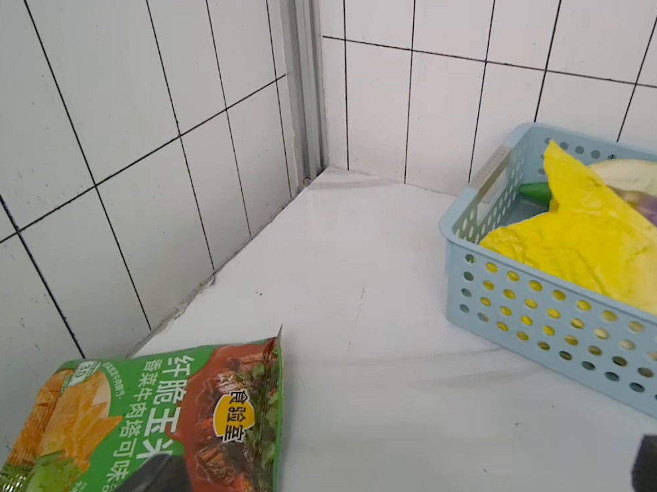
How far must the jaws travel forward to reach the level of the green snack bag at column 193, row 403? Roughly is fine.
11 cm
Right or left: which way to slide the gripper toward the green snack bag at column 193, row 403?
left
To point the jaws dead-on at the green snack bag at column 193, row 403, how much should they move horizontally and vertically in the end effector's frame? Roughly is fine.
left 11 cm and down 11 cm
